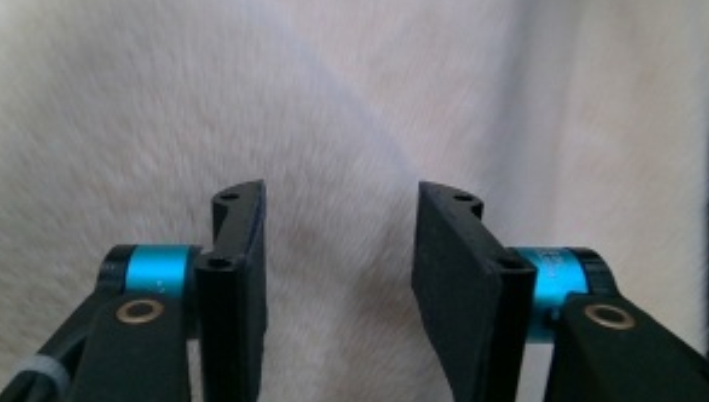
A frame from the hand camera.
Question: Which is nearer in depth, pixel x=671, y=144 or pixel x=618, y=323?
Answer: pixel x=618, y=323

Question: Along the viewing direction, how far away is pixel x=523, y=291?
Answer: 7.8 cm

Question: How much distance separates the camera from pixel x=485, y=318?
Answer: 8.0 cm

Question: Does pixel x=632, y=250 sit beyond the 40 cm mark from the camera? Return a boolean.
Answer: false

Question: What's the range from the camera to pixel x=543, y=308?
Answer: 8.3 cm

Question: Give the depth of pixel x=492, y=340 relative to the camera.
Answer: 8.0 cm

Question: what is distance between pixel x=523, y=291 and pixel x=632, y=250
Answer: 12.7 cm

